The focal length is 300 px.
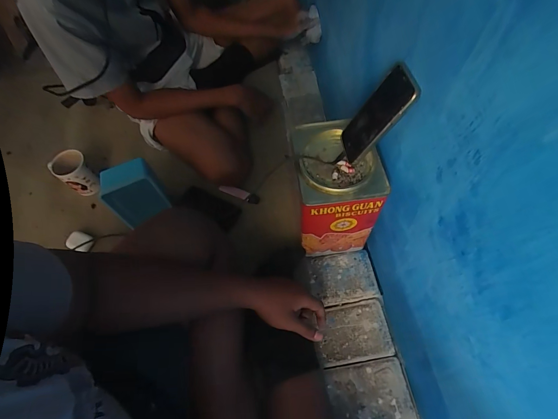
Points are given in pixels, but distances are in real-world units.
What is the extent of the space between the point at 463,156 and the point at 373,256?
15.04 inches

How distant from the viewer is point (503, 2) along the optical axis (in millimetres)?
239

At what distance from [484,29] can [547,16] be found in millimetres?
58

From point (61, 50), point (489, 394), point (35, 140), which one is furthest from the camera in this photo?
point (35, 140)

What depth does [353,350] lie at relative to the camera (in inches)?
22.96

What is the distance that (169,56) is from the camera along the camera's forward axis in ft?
2.610

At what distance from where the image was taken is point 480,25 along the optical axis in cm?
26.5

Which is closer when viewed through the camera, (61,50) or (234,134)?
(61,50)

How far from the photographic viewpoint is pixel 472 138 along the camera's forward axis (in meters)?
0.297

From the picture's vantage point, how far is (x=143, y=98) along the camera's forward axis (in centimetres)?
75.4

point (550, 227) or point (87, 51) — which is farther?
point (87, 51)

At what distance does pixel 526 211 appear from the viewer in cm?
24.5

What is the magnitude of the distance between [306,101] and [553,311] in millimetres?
829

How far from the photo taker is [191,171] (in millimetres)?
779

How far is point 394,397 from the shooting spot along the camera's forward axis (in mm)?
535

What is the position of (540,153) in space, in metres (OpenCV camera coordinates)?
(0.196, -0.042, 0.227)

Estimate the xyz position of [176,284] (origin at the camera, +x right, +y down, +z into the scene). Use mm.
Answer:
(-154, 113, 458)

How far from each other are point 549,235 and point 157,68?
0.865m

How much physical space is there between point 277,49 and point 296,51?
0.063 m

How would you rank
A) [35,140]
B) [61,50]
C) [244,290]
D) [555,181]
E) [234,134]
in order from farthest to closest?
[35,140] > [234,134] > [61,50] > [244,290] > [555,181]

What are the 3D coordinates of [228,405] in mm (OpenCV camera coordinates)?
(-75, 291, 451)

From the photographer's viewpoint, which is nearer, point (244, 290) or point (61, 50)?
point (244, 290)

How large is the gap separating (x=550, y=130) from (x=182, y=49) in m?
0.826
